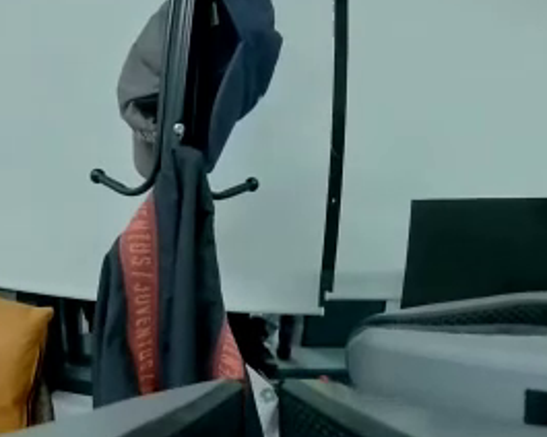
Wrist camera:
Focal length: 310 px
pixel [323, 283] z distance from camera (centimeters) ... 77
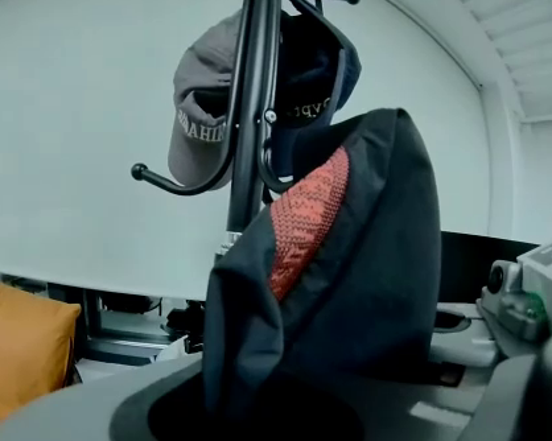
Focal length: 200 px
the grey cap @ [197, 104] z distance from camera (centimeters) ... 21
